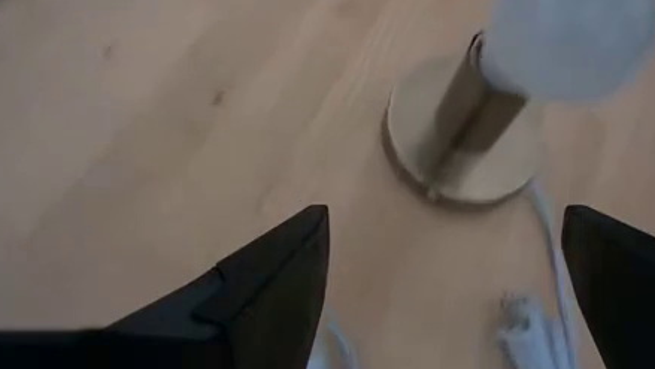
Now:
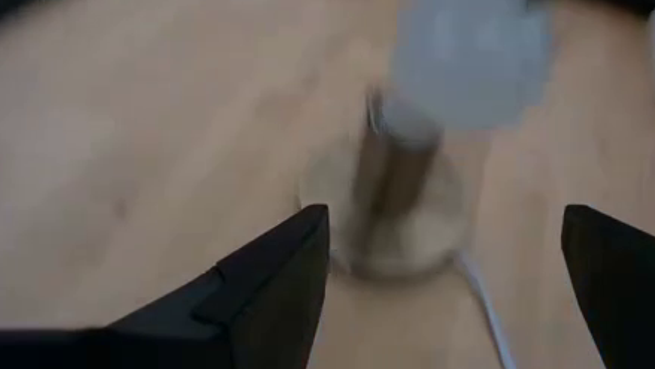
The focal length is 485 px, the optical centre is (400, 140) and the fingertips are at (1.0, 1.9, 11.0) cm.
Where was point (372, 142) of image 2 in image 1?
[468, 73]
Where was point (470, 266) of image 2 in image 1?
[538, 191]
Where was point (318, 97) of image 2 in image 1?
[398, 1]
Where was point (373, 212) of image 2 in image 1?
[453, 143]
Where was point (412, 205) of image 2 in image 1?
[493, 143]
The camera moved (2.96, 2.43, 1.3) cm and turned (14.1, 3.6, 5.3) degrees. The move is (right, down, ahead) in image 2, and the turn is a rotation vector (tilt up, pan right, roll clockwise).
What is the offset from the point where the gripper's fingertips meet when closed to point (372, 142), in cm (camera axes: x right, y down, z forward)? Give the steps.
In image 1: (468, 73)
Lens distortion: small
With the camera's turn undone = (468, 73) rotated by (-14.1, -3.6, -5.3) degrees = (436, 188)
Parallax in x = 436 - 372 = 64 px
Pixels from centre = 436 - 400 = 36 px
Depth = (focal length * move right - pixels from centre * move ahead) / parallax = (485 * 2.96 - 36 * 1.3) / 64 = (1435.6 - 46.8) / 64 = 1388.8 / 64 = 21.7 cm
Right of the camera = (x - centre x) * depth / focal length = (372 - 400) * 21.7 / 485 = -1.3 cm
Down from the camera = (y - centre y) * depth / focal length = (142 - 140) * 21.7 / 485 = 0.1 cm
From the fingertips = (right, down, depth) - fingertips = (-1.3, 0.1, 21.7) - (1.0, 1.9, 11.0) = (-2.3, -1.8, 10.7) cm
If I closed now, would that point be between the fingertips? no
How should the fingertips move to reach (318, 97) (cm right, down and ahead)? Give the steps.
In image 1: (398, 1)
Lens distortion: small
With the camera's turn undone = (398, 1) rotated by (-14.1, -3.6, -5.3) degrees = (361, 126)
Parallax in x = 361 - 318 = 43 px
Pixels from centre = 361 - 400 = -39 px
Depth = (focal length * move right - pixels from centre * move ahead) / parallax = (485 * 2.96 - (-39) * 1.3) / 43 = (1435.6 - (-50.7)) / 43 = 1486.3 / 43 = 34.6 cm
Right of the camera = (x - centre x) * depth / focal length = (318 - 400) * 34.6 / 485 = -5.8 cm
Down from the camera = (y - centre y) * depth / focal length = (97 - 140) * 34.6 / 485 = -3.1 cm
From the fingertips = (right, down, depth) - fingertips = (-5.8, -3.1, 34.6) - (1.0, 1.9, 11.0) = (-6.8, -5.0, 23.6) cm
If I closed now, would that point be between the fingertips? no
